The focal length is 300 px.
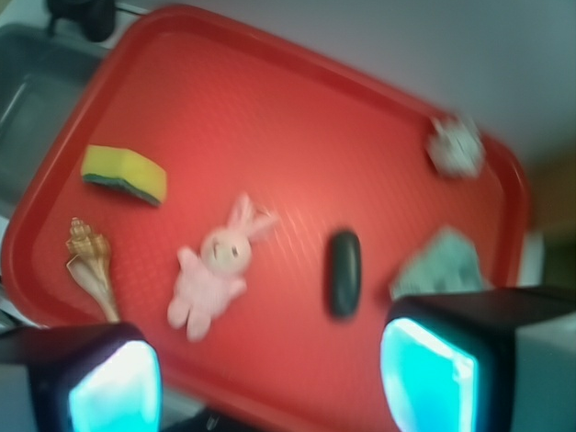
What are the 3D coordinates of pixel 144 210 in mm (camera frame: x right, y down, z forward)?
(-114, -5, 236)

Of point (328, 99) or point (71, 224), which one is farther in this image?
point (328, 99)

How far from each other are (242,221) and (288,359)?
0.12 m

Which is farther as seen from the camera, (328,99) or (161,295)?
(328,99)

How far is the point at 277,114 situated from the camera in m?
0.27

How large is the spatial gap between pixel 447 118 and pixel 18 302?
39.7 cm

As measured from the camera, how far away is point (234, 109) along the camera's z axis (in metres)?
0.26

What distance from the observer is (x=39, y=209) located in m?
0.21

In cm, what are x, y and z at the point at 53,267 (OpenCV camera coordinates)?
(-17.8, 3.9, 21.3)

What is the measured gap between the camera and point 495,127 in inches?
12.32

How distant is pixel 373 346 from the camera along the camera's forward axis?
0.811 ft

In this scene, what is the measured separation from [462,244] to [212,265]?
0.22m

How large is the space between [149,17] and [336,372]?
1.132ft

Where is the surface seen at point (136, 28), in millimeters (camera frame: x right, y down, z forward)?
(-133, -166, 251)

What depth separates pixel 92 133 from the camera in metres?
0.24

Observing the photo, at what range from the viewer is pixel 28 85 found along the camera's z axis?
24.6 cm

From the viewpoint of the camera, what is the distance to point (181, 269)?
0.22 meters

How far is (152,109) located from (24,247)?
14.8 cm

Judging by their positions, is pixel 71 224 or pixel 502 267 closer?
pixel 71 224

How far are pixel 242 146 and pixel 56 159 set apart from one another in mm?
147

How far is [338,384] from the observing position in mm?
237
